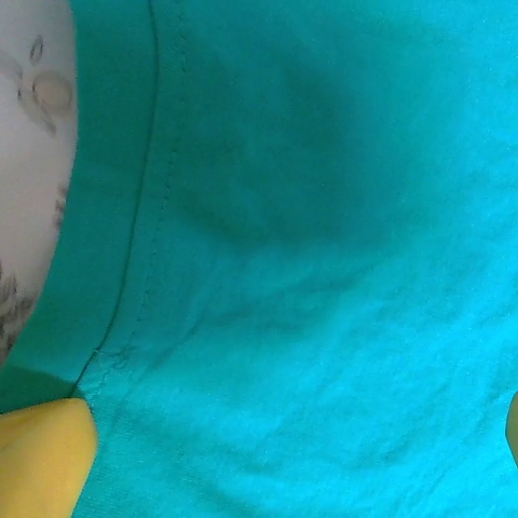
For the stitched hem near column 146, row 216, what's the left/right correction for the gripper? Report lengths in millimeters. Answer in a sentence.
Centering the tool tip on the stitched hem near column 146, row 216 calls for a sideways translation of 35 mm left.
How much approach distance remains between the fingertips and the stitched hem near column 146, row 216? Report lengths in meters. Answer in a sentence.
Along the gripper's pointing direction, the stitched hem near column 146, row 216 lies ahead of the fingertips by 0.024 m.
